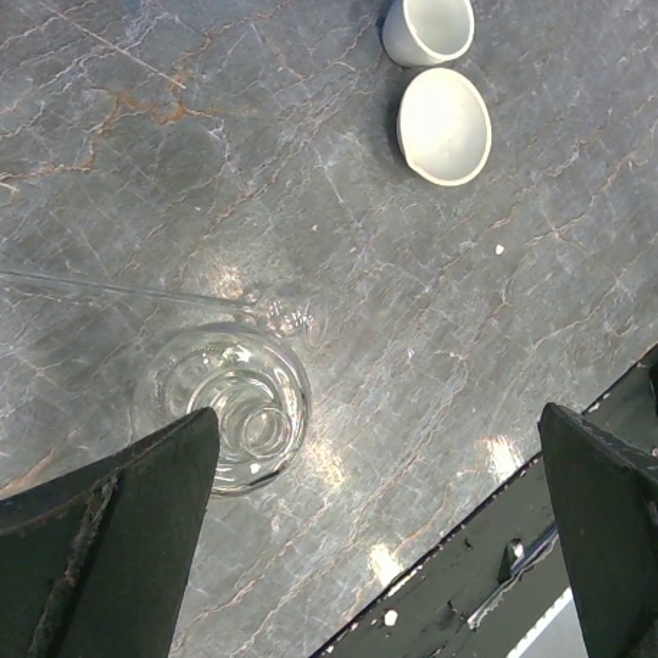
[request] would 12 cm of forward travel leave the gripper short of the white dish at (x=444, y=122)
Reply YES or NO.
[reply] YES
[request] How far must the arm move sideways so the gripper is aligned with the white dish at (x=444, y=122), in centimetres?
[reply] right: 3.8
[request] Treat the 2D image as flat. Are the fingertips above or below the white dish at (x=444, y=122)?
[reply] below
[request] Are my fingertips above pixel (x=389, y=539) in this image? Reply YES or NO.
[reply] YES
